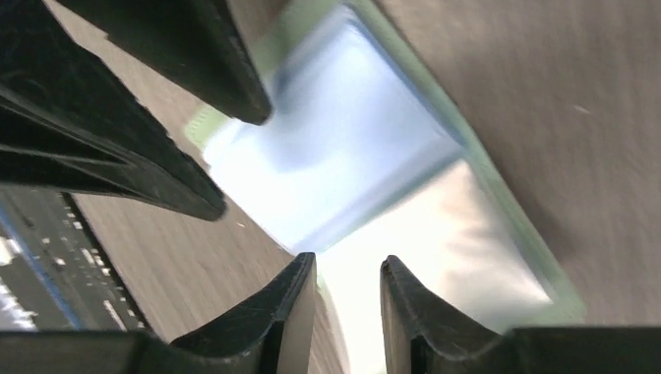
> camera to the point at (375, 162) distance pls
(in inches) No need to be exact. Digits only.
7
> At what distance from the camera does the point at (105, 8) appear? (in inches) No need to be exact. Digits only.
5
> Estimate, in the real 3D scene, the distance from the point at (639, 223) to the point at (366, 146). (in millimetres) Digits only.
109
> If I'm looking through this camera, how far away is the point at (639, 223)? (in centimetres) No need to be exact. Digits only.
15
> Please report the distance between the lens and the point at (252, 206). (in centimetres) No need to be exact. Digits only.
20
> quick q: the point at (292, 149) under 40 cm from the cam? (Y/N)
Y
